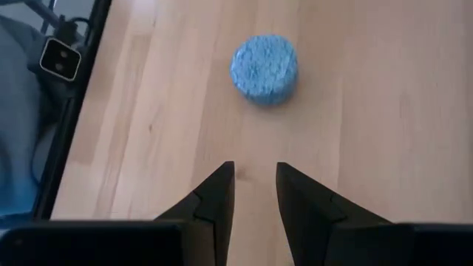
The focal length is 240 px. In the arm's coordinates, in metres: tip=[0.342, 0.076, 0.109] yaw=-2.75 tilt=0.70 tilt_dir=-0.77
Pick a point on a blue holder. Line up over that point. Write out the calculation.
Blue holder: at (264, 68)
Going straight down, the gripper lands at: (288, 186)
Offset right in the picture ≈ -0.010 m
Offset up in the picture ≈ 0.096 m
Picture right, in the arm's axes = (cos(yaw), sin(yaw)) = (cos(-2.75), sin(-2.75)) = (-0.924, -0.382)
Picture up, in the arm's axes = (-sin(yaw), cos(yaw)) = (0.382, -0.924)
Move = offset right × picture right + offset up × picture up = -0.010 × (-0.924, -0.382) + 0.096 × (0.382, -0.924) = (0.046, -0.085) m
Target = tip + move = (0.342, 0.076) + (0.046, -0.085) = (0.388, -0.009) m
Length of the move = √(0.046² + (-0.085)²) = 0.097 m
Lined up to begin with (within 0.02 m)? 0.097 ≥ 0.02, so no
